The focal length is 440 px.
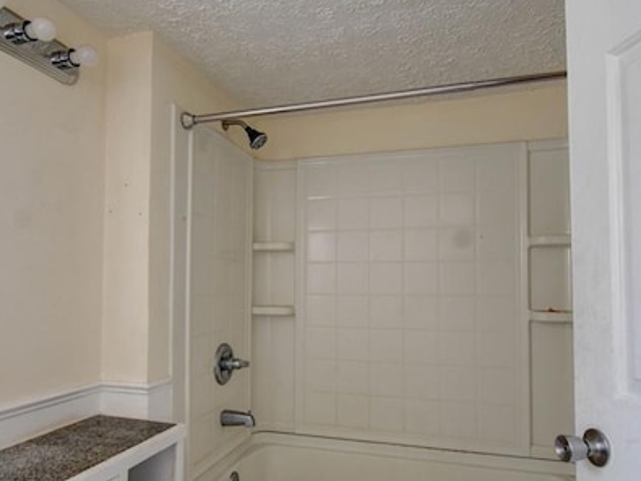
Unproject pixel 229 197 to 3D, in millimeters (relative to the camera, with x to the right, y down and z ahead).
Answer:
(-448, -202, 2138)

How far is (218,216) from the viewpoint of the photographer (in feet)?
6.65

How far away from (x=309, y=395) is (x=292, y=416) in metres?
0.15

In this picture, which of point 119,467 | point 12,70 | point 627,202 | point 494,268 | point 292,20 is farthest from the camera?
point 494,268

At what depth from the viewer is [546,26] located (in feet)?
5.49

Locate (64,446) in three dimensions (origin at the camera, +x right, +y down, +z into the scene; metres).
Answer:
(-0.69, 0.56, 1.11)

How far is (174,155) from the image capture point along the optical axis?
1670 millimetres

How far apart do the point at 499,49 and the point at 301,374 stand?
1.73 meters

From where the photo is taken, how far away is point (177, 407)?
1.63 meters

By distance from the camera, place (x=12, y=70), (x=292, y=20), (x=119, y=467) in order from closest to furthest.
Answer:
(x=119, y=467), (x=12, y=70), (x=292, y=20)

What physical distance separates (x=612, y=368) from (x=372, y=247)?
5.19 feet

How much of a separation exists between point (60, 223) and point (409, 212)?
1.58 m

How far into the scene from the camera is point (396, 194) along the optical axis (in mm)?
2316

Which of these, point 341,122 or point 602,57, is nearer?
point 602,57

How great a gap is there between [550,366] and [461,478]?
66cm

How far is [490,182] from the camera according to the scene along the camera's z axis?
2204 mm

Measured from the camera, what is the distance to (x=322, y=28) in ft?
5.31

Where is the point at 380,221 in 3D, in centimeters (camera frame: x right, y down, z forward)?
(30, -9, 232)

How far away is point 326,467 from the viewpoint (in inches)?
85.0

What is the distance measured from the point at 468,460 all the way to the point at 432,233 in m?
1.09

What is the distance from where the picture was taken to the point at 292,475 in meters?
2.18

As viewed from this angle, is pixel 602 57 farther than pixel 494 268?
No

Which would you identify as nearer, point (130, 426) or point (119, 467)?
point (119, 467)
